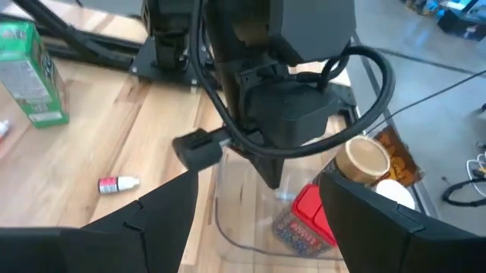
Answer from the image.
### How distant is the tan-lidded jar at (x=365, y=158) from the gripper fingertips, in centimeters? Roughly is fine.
Distance is 23 cm.

